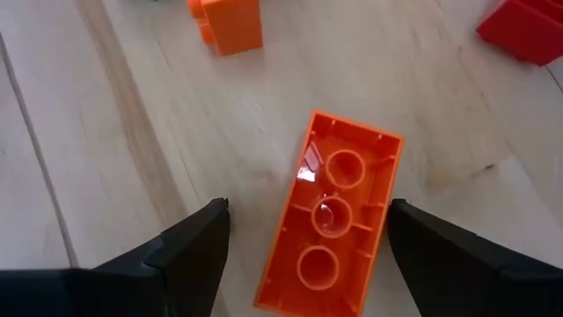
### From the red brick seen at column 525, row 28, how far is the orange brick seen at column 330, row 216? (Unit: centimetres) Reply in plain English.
Straight-line distance, the red brick seen at column 525, row 28 to the orange brick seen at column 330, row 216: 10.5 cm.

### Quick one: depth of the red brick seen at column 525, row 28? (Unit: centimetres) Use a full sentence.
From where the picture was taken, the red brick seen at column 525, row 28 is about 10.8 cm away.

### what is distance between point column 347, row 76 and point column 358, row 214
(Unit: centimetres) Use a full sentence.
The vector from point column 347, row 76 to point column 358, row 214 has a length of 5.9 cm.

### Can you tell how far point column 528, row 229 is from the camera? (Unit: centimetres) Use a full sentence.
Along the camera's viewing axis, point column 528, row 229 is 11.0 cm out.

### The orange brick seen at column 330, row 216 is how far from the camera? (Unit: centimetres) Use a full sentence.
The scene depth at the orange brick seen at column 330, row 216 is 9.2 cm.

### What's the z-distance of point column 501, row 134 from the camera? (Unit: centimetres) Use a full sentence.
The range from the camera to point column 501, row 134 is 11.6 cm.

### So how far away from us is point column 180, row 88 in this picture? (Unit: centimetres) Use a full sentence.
From the viewpoint of this photo, point column 180, row 88 is 11.6 cm away.

